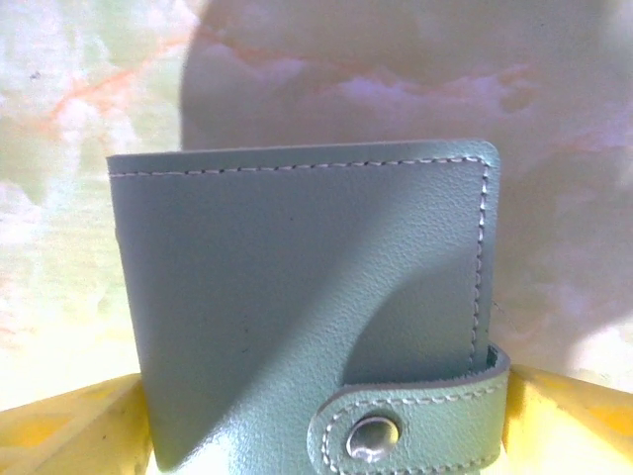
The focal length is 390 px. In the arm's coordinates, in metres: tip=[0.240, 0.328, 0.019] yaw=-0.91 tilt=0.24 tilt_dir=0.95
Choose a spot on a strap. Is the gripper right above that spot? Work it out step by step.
Strap: at (435, 403)
Spot straight below the gripper: (326, 389)
Gap right in the image ≈ 0.022 m
Gap up in the image ≈ 0.010 m, after correcting for the viewing angle (in raw pixels, the point is below the landing spot)
Image right, in the arm's axes = (cos(yaw), sin(yaw)) = (cos(-0.91), sin(-0.91)) = (0.614, -0.790)
Image up, in the arm's axes = (-sin(yaw), cos(yaw)) = (0.790, 0.614)
Move = gap right * image right + gap up * image up = 0.022 * (0.614, -0.790) + 0.010 * (0.790, 0.614) = (0.021, -0.011) m
Goal = tip + move = (0.240, 0.328) + (0.021, -0.011) = (0.261, 0.317) m
Length of the move = sqrt(0.021^2 + (-0.011)^2) = 0.024 m
Lined up (within 0.02 m)? 0.024 >= 0.02, so no
